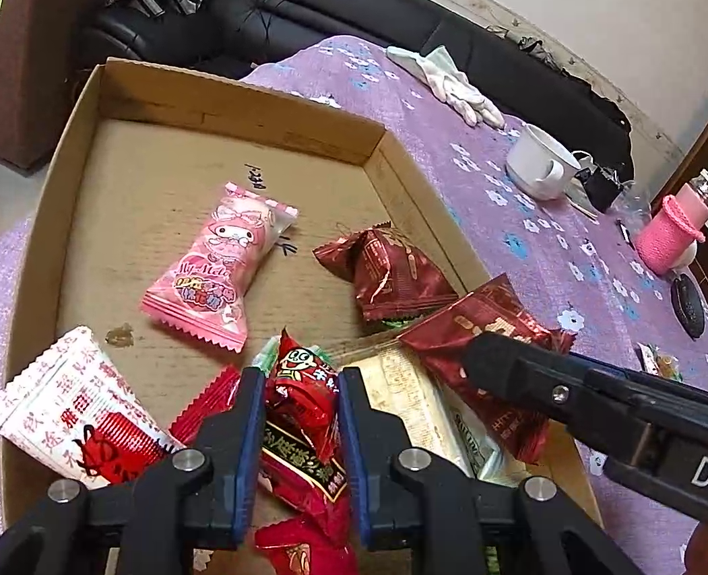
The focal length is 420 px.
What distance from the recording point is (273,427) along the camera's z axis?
0.367 feet

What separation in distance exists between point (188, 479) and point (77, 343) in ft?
0.170

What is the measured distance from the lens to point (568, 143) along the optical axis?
1429 millimetres

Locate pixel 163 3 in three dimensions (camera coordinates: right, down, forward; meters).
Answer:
(-0.576, -0.903, 0.981)

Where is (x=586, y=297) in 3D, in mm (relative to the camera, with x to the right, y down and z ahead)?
(222, 12, 349)

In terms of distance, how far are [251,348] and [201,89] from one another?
163 millimetres

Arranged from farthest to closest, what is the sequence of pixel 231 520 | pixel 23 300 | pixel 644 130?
1. pixel 644 130
2. pixel 23 300
3. pixel 231 520

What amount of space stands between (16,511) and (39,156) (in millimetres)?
1431

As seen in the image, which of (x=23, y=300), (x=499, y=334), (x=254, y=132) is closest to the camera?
(x=23, y=300)

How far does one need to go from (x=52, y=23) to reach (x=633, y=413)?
132.9cm

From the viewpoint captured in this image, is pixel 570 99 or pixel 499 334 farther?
pixel 570 99

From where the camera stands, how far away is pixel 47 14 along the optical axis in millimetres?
696

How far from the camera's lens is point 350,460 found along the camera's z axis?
88 millimetres

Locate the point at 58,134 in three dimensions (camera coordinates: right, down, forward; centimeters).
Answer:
(-96.7, -50.9, 104.5)

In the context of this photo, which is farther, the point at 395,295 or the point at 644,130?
the point at 644,130

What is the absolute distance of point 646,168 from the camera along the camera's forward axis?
163.1cm

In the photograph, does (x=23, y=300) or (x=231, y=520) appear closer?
(x=231, y=520)

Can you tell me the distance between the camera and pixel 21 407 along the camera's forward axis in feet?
0.237

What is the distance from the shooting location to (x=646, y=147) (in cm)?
155.9

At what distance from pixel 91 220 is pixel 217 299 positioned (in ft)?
0.257

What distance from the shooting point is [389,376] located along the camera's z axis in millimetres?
155

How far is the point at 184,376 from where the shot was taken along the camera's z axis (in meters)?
0.138

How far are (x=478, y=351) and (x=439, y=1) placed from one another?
5.676 ft
